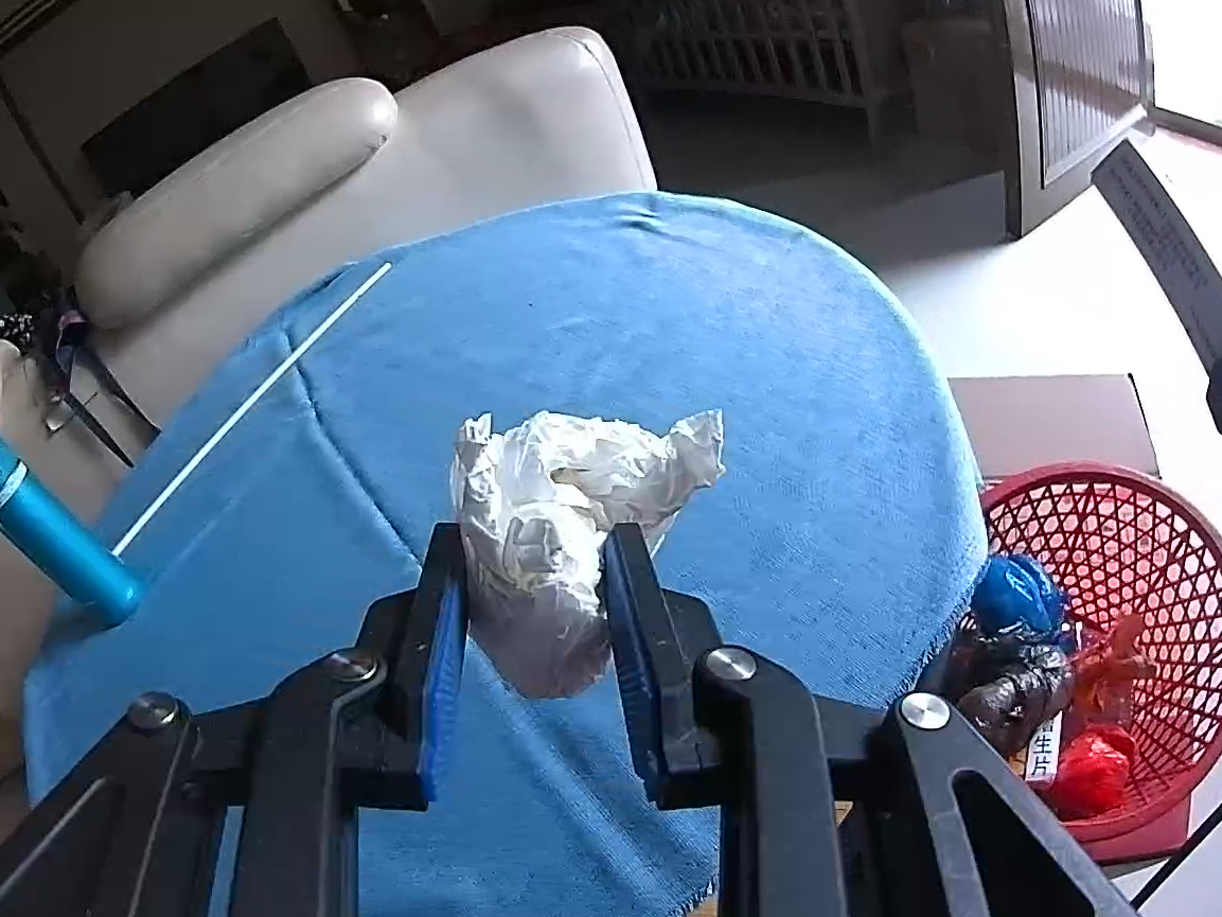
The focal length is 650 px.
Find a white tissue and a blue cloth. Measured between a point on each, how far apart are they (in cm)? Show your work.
White tissue: at (538, 492), depth ≈ 10.8 cm
Blue cloth: at (833, 549), depth ≈ 31.0 cm
Difference across the image ≈ 17.5 cm
Depth difference = 31.0 − 10.8 = 20.2 cm
Straight-line distance = √(difference across the image² + depth difference²) = √(17.5² + 20.2²) = 26.7 cm
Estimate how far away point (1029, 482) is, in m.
0.321
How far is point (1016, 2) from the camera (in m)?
0.893
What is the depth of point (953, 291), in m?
1.210
